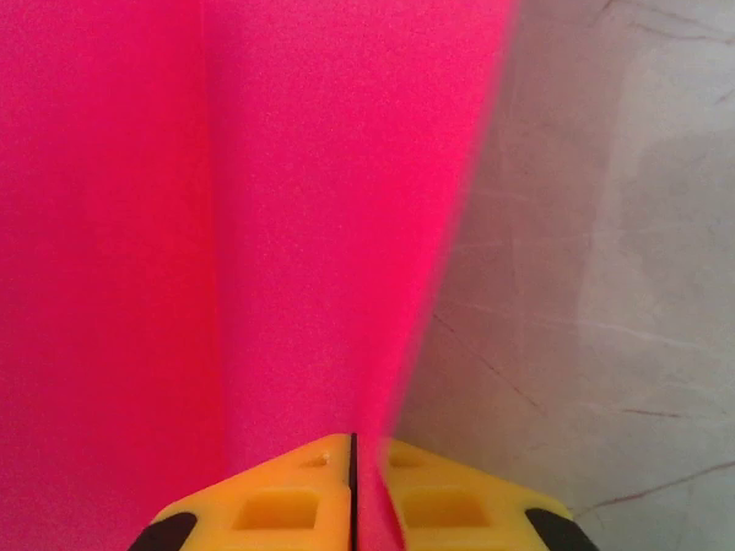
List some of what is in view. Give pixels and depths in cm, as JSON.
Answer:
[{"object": "table", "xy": [608, 291], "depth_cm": 6.9}, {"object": "paper", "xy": [215, 230], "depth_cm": 11.4}]

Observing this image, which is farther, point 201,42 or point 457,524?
point 201,42

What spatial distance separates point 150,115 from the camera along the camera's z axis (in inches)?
4.61

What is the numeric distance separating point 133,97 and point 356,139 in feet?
0.214

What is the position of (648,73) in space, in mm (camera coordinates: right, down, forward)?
(37, -27, 64)

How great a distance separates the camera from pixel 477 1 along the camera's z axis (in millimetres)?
75

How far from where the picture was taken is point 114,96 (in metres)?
0.119

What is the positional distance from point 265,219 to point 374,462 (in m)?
0.056

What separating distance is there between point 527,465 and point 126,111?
0.119 m

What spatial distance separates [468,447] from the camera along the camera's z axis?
83 mm

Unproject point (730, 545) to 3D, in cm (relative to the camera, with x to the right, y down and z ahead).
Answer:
(4.8, 3.5, 6.4)

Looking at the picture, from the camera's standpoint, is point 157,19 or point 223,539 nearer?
point 223,539

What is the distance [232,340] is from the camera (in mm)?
114

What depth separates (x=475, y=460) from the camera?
0.272ft

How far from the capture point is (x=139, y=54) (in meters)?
0.116

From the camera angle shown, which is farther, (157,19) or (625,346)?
(157,19)

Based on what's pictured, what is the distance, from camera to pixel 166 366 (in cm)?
12.2

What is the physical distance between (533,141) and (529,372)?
1.40 inches
